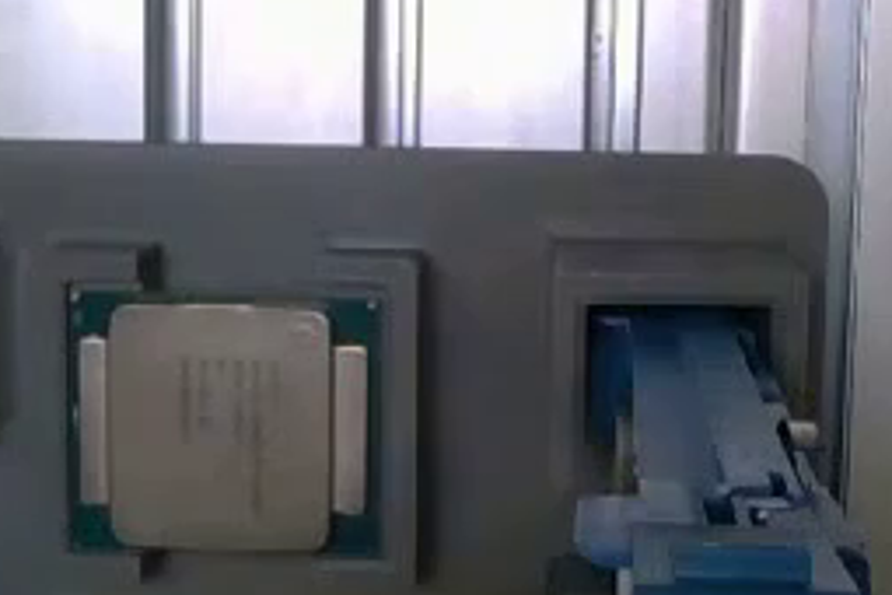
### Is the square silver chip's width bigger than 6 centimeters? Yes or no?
No

